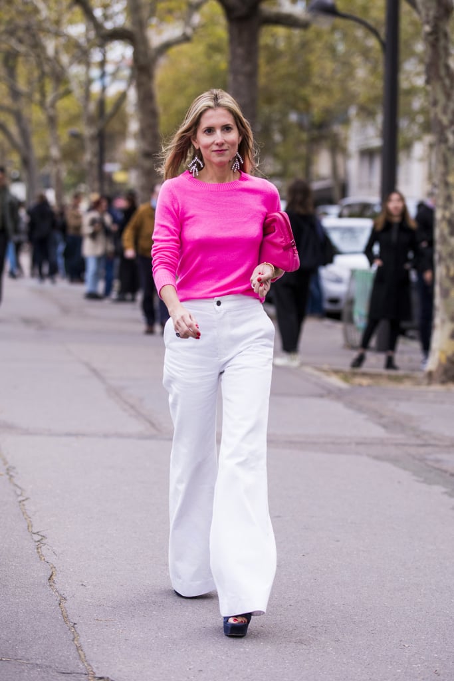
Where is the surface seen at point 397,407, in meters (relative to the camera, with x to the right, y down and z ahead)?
(1.41, 0.55, 9.43)

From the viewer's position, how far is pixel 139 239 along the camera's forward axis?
14.6m

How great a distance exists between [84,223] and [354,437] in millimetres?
13014

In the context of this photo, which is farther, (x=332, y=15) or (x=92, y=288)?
(x=92, y=288)

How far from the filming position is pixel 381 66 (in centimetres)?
3878

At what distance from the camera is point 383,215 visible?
11.7m

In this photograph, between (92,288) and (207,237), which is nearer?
(207,237)

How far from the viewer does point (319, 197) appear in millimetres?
68312

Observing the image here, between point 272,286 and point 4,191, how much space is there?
5.71 m

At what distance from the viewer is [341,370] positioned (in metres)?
11.6

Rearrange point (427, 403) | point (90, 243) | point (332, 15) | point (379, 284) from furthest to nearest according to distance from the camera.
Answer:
1. point (90, 243)
2. point (332, 15)
3. point (379, 284)
4. point (427, 403)

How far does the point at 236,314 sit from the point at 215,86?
45686 mm

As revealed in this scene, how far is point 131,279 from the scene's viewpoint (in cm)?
2052

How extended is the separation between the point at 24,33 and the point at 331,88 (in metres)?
14.3

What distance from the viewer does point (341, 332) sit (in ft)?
52.7

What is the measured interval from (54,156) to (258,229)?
34823 mm

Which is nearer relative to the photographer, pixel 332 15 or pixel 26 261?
pixel 332 15

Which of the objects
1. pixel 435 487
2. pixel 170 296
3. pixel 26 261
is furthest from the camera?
pixel 26 261

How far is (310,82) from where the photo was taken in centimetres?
4556

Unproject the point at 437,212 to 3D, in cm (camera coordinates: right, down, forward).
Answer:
(199, -121, 1079)

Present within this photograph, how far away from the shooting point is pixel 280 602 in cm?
445

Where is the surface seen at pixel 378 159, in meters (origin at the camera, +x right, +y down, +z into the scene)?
(8.69, -10.38, 65.38)

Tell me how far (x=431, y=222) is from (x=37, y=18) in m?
20.7
